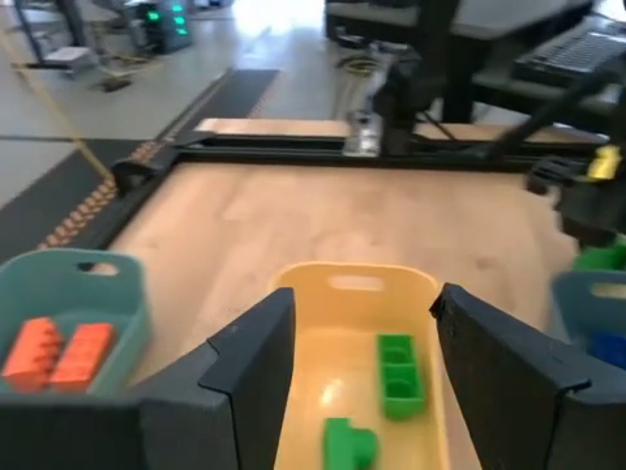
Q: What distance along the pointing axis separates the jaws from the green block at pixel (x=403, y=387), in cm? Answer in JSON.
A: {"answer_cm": 18.4}
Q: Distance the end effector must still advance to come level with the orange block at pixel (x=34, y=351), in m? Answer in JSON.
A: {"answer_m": 0.214}
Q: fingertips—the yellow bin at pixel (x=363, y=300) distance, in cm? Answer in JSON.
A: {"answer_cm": 29.2}
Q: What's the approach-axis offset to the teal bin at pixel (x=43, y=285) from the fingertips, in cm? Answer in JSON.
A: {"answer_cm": 28.1}
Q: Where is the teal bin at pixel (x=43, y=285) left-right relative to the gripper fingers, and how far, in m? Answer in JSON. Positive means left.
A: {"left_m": 0.295}
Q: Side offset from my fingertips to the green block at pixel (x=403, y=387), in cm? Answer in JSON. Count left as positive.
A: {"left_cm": -5.1}
